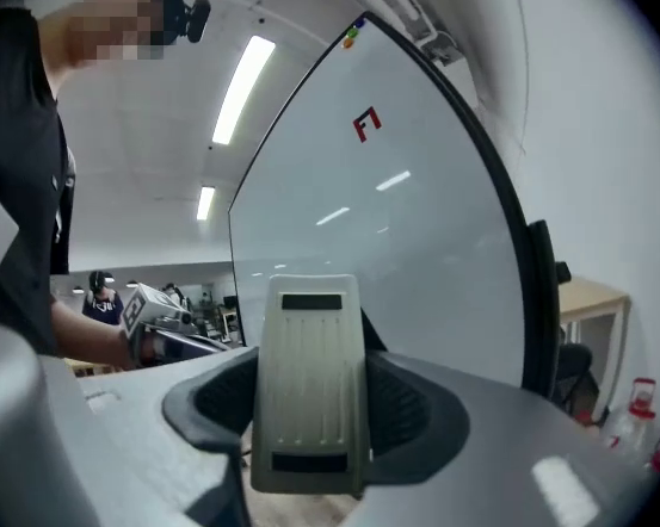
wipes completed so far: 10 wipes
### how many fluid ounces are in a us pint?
16 fluid ounces

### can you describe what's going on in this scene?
a gripper is holding a pale, ridged rectangular object with two dark strips on it, in front of a big white board with a black frame. a person in a dark top stands on the left, and more people are in the background. it's an indoor room with white walls and bright ceiling lights.

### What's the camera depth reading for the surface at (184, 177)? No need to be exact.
~2.8 metres

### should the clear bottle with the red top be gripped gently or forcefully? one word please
gently

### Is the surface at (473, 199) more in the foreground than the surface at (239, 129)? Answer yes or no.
yes

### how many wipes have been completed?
10 wipes have been completed so far.

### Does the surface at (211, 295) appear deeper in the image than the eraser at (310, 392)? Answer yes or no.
yes

